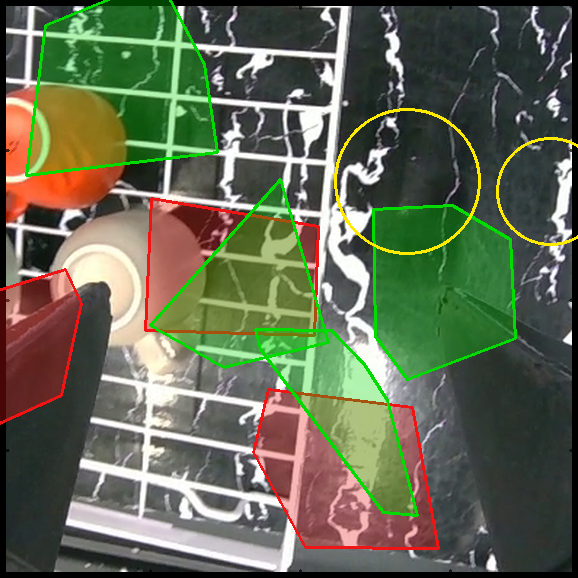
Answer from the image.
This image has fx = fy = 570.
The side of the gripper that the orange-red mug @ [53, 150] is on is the left.
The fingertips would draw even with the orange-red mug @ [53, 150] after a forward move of 0.11 m.
